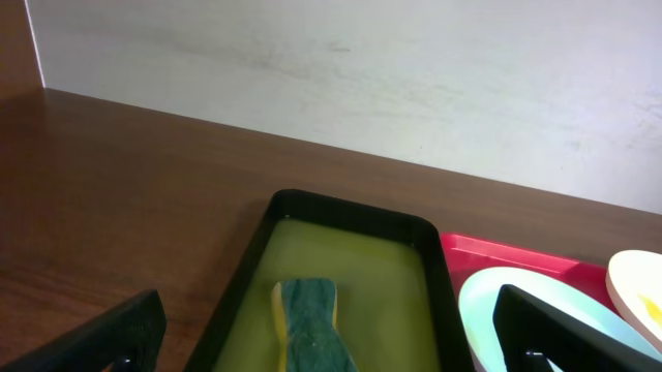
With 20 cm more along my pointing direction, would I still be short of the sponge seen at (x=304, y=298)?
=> nope
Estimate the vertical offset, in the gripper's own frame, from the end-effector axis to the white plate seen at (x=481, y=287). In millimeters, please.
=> down 174 mm
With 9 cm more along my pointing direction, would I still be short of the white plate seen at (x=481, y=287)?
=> yep
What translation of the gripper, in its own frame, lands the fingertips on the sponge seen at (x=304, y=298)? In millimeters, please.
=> left 23 mm, down 137 mm, forward 142 mm
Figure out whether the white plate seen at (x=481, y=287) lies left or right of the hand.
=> right
